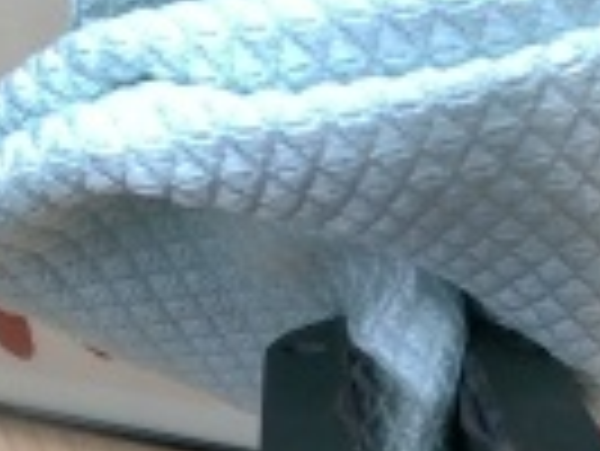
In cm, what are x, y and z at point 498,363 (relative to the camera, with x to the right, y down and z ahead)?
(1.8, 1.3, 8.8)

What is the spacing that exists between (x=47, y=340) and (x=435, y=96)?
0.080m

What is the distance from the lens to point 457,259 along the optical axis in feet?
0.284

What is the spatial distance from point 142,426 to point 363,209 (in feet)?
0.249

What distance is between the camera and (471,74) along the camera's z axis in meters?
0.076

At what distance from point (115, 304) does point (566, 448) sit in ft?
0.148

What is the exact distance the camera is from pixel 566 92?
0.074 m

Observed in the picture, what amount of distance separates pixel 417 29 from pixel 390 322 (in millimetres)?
27

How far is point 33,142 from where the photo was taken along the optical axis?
8.3 cm

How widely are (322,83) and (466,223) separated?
0.017 meters

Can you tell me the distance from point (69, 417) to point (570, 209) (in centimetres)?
9.6

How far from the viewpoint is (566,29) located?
0.073 metres

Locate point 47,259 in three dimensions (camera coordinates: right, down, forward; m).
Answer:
(-0.024, 0.003, 0.093)

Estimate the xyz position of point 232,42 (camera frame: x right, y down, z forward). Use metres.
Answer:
(-0.005, -0.014, 0.080)

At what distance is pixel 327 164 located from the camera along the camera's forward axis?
80mm

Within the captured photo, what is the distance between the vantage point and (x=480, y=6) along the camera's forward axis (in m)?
0.074

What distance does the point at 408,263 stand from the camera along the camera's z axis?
3.49 inches

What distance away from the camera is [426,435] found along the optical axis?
0.278ft
